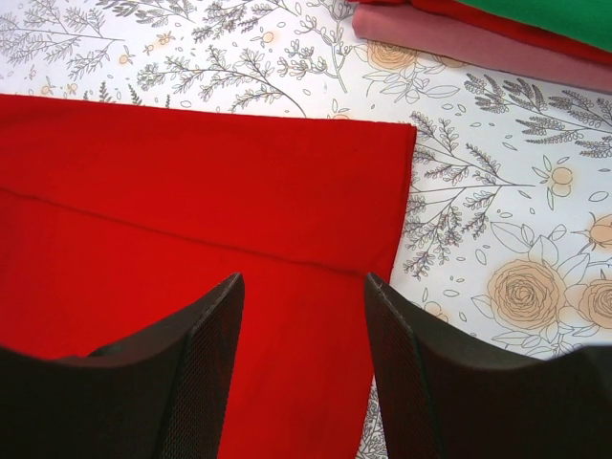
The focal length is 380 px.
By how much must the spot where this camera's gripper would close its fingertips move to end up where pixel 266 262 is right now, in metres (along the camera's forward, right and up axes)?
(0.106, -0.026, 0.000)

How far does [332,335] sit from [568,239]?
0.482 ft

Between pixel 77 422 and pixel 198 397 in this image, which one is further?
pixel 198 397

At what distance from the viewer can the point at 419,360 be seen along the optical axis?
0.075 m

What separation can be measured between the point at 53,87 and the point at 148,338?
36.2cm

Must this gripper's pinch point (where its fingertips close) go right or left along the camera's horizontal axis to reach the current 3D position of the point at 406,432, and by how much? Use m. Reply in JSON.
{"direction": "right", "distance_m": 0.024}

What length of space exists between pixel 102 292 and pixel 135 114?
0.477 ft

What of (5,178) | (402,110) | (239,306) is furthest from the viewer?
(5,178)

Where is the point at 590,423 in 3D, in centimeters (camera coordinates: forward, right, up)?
(3.5, 2.6, -1.8)

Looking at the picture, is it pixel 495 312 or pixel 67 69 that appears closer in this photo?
pixel 495 312

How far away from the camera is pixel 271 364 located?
0.244 metres

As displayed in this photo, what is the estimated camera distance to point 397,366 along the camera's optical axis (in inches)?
3.67

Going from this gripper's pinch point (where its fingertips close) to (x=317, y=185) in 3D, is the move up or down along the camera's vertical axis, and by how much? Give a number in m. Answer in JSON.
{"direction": "up", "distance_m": 0.052}

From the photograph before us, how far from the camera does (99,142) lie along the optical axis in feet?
1.019

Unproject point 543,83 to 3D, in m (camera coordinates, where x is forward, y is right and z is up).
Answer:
(0.225, 0.143, 0.091)

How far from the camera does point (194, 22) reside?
307 mm

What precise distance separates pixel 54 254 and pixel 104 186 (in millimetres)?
72

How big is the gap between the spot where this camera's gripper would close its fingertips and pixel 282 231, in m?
0.108

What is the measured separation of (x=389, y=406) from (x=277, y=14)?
0.938 ft

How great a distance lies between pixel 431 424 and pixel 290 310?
0.182 metres

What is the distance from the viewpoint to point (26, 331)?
306 mm

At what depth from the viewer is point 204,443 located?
9.2 cm

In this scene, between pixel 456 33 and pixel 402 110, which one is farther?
pixel 402 110

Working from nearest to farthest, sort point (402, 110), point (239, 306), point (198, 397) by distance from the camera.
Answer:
1. point (198, 397)
2. point (239, 306)
3. point (402, 110)

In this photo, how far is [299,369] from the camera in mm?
239

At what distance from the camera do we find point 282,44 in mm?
280

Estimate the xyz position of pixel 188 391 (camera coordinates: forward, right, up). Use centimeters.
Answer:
(8.1, -2.6, -3.4)
